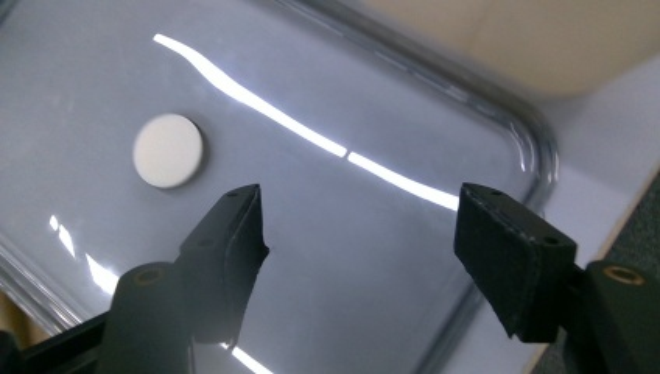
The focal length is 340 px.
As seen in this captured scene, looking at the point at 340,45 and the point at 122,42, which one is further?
the point at 122,42

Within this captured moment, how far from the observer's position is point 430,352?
0.457 ft

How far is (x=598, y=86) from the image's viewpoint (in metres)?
0.140

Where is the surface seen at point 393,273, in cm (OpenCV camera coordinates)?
(2.7, 3.7, 14.5)

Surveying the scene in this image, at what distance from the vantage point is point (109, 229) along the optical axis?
167 millimetres

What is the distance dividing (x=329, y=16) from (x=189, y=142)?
91mm

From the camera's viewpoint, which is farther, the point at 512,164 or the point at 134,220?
the point at 134,220

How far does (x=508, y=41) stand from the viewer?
0.485 ft

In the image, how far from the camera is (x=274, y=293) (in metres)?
0.152

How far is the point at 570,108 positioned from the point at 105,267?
0.739ft

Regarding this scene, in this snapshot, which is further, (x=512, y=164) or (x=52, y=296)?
(x=52, y=296)

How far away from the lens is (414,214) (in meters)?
0.146

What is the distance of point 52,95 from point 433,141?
202mm

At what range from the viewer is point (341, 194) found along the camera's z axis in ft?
0.500

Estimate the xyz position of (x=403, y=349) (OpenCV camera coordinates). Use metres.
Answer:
(0.031, 0.068, 0.141)

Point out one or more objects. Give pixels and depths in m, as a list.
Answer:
- disc [168,151]: 0.163 m

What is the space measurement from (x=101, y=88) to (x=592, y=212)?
0.787 feet

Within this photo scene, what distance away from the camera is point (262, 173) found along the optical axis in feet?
0.525
